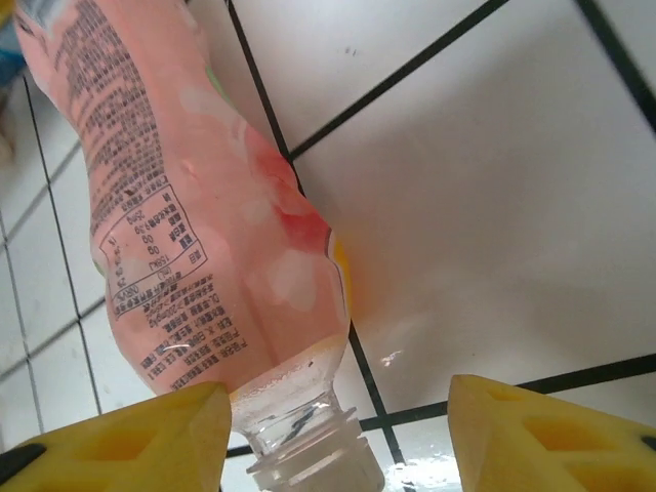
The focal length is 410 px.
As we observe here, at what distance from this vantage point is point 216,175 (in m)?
0.107

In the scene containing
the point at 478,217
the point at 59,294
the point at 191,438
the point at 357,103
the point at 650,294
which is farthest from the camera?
the point at 59,294

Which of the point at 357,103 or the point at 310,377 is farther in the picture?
the point at 357,103

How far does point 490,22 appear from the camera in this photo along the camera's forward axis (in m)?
0.111

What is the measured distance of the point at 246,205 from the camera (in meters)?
0.103

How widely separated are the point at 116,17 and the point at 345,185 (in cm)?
9.0

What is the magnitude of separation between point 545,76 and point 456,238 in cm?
4.8

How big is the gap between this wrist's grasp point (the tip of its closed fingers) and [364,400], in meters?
0.049

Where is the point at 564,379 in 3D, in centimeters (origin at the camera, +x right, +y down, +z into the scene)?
(6.1, 3.3, 10.4)

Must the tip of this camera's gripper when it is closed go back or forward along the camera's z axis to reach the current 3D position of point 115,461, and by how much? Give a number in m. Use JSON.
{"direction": "back", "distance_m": 0.034}

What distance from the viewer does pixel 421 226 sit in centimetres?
12.5

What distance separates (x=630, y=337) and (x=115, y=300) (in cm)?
13.0

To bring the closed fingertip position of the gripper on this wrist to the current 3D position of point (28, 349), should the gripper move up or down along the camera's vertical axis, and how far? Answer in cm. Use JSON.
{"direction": "down", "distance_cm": 4.3}

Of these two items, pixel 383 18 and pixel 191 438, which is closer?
pixel 191 438

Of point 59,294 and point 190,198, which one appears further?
point 59,294

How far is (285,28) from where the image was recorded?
153mm

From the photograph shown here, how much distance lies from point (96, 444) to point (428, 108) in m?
0.117

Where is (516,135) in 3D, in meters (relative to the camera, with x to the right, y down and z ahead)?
(0.051, -0.031, 0.109)

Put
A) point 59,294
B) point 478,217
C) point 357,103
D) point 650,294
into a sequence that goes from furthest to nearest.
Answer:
point 59,294, point 357,103, point 478,217, point 650,294

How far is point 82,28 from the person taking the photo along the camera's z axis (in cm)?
12.8

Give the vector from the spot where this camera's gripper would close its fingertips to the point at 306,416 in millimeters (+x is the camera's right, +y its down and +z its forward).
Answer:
(-8, 10, 15)

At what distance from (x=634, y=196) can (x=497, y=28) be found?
0.187 feet

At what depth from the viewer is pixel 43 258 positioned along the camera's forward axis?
0.955 feet

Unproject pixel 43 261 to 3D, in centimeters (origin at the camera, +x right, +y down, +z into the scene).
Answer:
(-20.6, 0.8, 29.1)

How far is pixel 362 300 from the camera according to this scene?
0.451ft

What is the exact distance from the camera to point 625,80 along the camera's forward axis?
95 mm

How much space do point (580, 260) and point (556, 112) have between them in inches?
1.51
